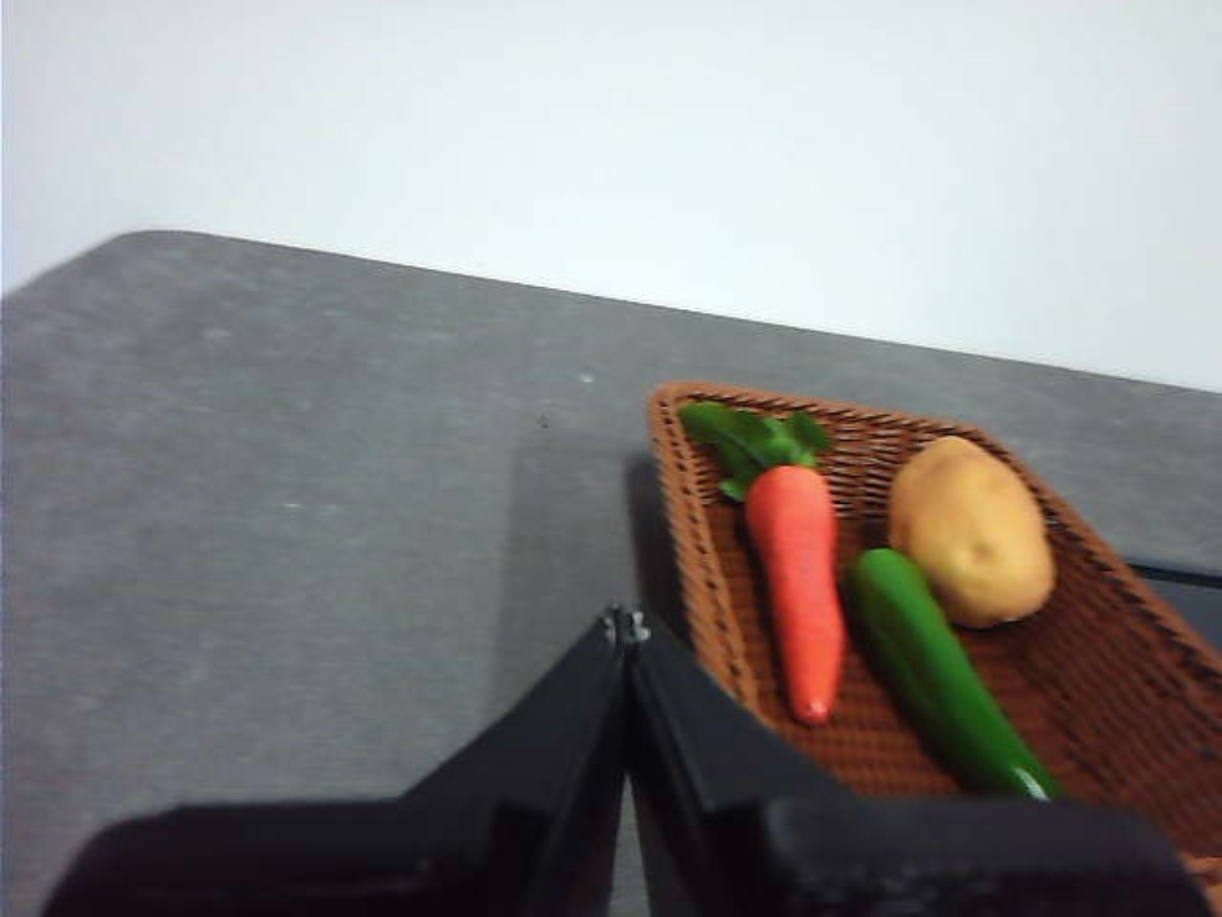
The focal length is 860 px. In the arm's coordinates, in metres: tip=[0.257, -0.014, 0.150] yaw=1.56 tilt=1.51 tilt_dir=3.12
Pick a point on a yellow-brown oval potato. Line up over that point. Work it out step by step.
Yellow-brown oval potato: at (972, 530)
Where the gripper would land: below the image
Offset right in the image ~ 0.161 m
Offset up in the image ~ 0.209 m
Image right, in the arm's axes = (cos(yaw), sin(yaw)) = (cos(1.56), sin(1.56)) = (0.011, 1.000)
Image up, in the arm's axes = (-sin(yaw), cos(yaw)) = (-1.000, 0.011)
Move = offset right * image right + offset up * image up = 0.161 * (0.011, 1.000) + 0.209 * (-1.000, 0.011) = (-0.207, 0.163) m
Goal = tip + move = (0.257, -0.014) + (-0.207, 0.163) = (0.050, 0.149) m
Length of the move = sqrt((-0.207)**2 + 0.163**2) = 0.263 m
Lined up to begin with (within 0.02 m)? 0.263 >= 0.02, so no
